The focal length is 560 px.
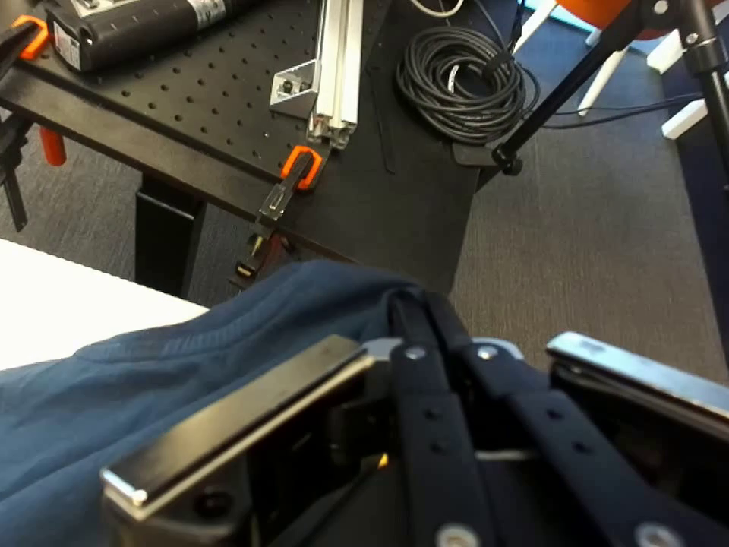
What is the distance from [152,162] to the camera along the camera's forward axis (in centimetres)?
47.6

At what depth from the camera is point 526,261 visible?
1.608 m

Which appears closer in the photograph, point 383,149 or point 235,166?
point 235,166

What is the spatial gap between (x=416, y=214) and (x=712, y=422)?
18.15 inches

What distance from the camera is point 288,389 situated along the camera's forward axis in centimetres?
10.6

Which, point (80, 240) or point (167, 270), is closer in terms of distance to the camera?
point (167, 270)

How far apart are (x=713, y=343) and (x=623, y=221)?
0.438 metres

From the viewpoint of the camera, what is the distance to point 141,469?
0.084 meters

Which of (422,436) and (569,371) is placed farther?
(569,371)

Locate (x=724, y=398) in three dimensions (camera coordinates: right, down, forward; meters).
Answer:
(0.066, 0.023, 0.108)

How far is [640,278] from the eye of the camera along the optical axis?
1.735 metres

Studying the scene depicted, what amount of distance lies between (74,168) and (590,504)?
133.7 cm

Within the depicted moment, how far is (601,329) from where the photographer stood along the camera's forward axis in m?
1.597

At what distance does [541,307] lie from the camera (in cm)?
155.5

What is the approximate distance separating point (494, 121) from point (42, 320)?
1.635 ft

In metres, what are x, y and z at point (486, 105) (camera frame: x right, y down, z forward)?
(0.134, -0.186, 0.630)

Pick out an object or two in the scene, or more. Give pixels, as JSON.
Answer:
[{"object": "shirt", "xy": [32, 448]}]

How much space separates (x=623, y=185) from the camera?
1897 mm
